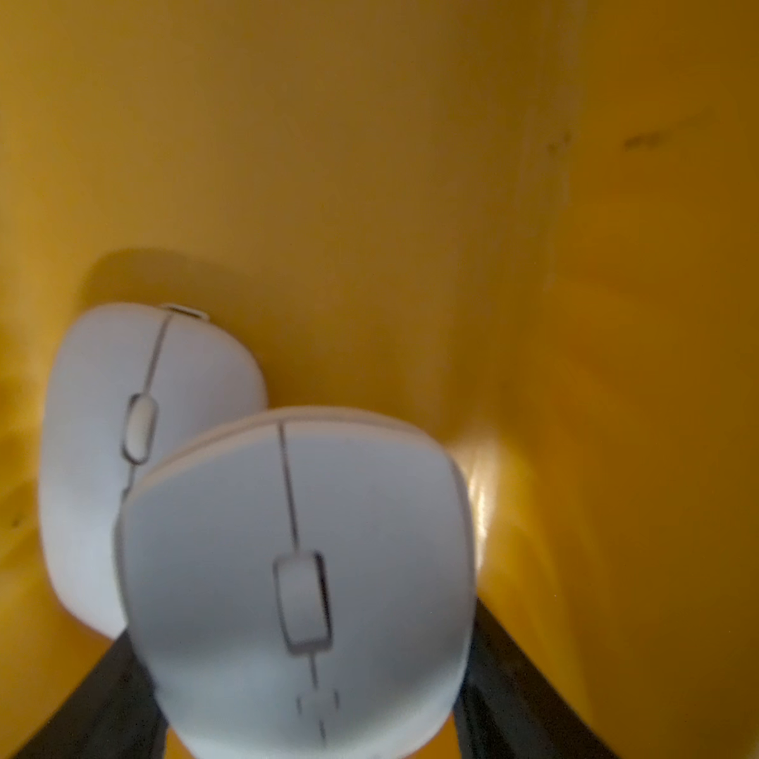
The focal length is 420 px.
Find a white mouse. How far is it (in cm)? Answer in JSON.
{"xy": [295, 536], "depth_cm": 6.8}
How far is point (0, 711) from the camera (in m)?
0.119
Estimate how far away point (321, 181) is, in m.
0.098
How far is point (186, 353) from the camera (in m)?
0.108
